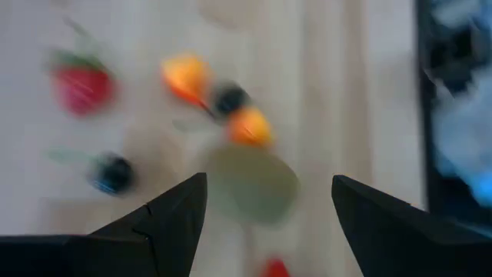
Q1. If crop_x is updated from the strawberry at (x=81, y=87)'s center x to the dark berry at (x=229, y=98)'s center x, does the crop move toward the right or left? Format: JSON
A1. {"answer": "right"}

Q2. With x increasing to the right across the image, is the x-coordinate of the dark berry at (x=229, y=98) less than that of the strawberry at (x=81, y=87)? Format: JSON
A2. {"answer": "no"}

